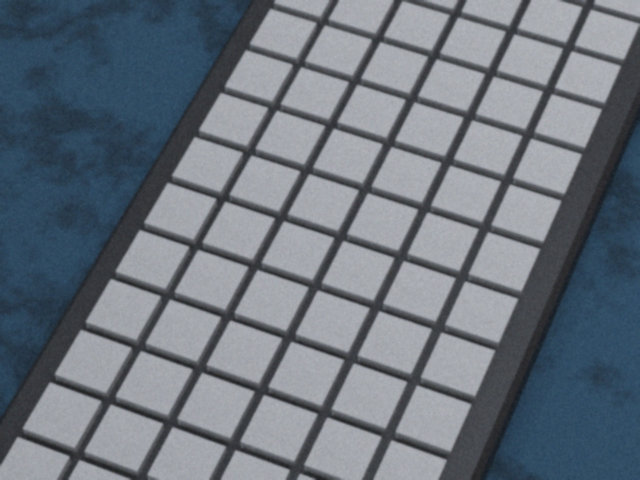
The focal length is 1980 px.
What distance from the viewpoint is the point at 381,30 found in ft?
2.07

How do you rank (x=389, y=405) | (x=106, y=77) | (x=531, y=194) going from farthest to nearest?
(x=106, y=77), (x=531, y=194), (x=389, y=405)

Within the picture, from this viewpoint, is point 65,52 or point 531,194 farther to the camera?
point 65,52

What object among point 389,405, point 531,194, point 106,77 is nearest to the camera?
point 389,405

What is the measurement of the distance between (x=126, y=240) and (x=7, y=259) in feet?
0.13

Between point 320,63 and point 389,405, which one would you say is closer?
point 389,405

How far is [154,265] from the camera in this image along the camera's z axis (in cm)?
57.4

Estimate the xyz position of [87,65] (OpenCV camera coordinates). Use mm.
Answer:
(-76, -57, 642)

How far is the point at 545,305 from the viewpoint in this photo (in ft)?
1.86

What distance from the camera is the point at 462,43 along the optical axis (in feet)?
2.04

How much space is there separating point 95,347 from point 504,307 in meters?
0.12

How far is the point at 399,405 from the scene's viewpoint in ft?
1.80

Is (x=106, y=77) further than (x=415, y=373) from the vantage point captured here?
Yes

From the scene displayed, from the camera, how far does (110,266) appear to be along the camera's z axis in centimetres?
57.8

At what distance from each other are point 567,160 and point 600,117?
0.074 feet

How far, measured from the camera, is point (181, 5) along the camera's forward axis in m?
0.66

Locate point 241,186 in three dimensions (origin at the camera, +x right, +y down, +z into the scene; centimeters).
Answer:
(-2.3, -1.6, 59.1)

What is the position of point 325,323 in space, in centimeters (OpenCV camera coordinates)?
(0.2, 2.4, 56.1)

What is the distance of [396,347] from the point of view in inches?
21.88

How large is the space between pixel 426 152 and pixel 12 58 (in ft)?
0.47

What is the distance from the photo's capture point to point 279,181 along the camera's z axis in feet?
1.94

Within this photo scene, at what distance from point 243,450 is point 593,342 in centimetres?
11.0

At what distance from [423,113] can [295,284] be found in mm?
74
